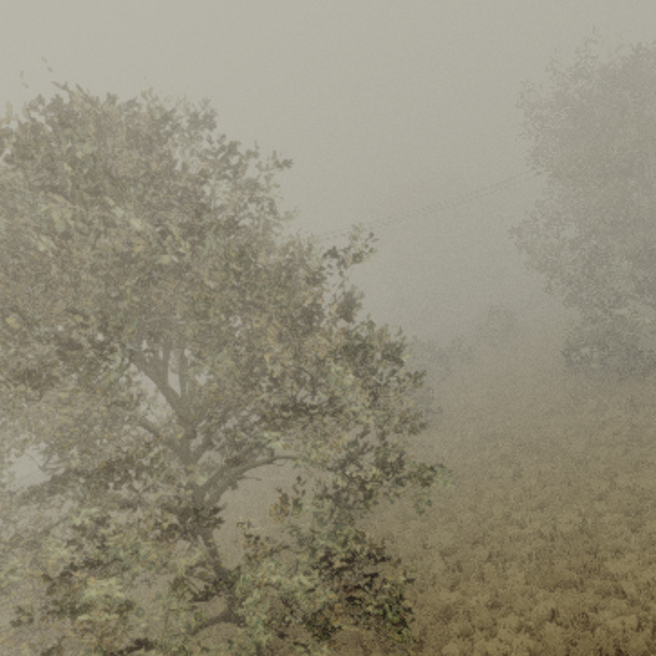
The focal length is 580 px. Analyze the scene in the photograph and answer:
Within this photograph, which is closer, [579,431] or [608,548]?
[608,548]

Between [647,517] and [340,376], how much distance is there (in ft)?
35.7

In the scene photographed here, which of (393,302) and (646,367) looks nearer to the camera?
(646,367)

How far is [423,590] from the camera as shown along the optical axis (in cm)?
1581

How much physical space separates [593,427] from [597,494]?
5.85 metres

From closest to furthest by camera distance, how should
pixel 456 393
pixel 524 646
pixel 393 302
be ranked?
pixel 524 646 → pixel 456 393 → pixel 393 302

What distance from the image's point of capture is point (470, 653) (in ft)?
40.6

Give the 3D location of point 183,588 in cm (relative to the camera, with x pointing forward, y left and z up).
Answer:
(1082, 280, -510)

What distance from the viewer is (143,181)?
10.7 m

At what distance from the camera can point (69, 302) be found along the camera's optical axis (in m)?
9.34

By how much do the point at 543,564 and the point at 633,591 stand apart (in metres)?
2.73

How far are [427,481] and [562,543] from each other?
534 centimetres

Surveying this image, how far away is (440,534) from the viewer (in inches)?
709

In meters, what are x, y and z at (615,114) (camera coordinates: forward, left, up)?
(27.11, -13.09, 9.44)

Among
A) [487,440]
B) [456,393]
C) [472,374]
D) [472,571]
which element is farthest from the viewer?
[472,374]

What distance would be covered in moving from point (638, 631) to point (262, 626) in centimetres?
850

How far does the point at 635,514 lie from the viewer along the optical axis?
54.4ft

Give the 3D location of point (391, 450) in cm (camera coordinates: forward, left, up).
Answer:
(1459, -166, -324)

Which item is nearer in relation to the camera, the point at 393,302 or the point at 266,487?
the point at 266,487

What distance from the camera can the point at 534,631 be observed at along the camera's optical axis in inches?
504
